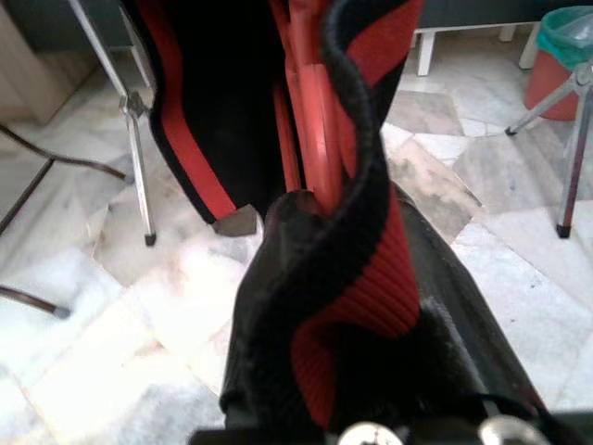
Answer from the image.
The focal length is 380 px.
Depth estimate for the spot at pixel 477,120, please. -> The depth of the spot at pixel 477,120 is 1.282 metres.
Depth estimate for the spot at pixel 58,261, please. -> The depth of the spot at pixel 58,261 is 1.046 metres.
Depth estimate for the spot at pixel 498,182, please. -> The depth of the spot at pixel 498,182 is 1.097 metres.
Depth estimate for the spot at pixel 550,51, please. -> The depth of the spot at pixel 550,51 is 1.124 metres.
